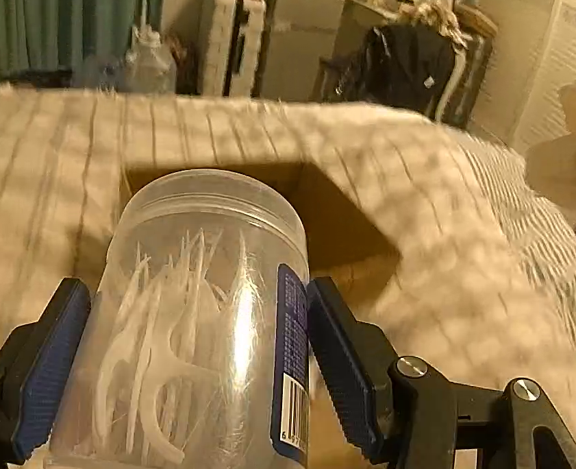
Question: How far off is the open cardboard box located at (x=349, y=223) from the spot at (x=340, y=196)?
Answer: 1.3 inches.

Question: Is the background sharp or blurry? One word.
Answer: Blurry

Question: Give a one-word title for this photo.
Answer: Grasp

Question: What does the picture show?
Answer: A gripper holds a clear plastic container with thin white items inside, in front of an open cardboard box on a rumpled, light-coloured cloth.

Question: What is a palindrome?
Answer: A palindrome is a word or phrase that reads the same forwards and backwards.

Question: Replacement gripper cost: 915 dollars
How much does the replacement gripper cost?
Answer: The replacement gripper costs 915 dollars.

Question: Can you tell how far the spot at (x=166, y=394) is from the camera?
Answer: 2.9 inches.

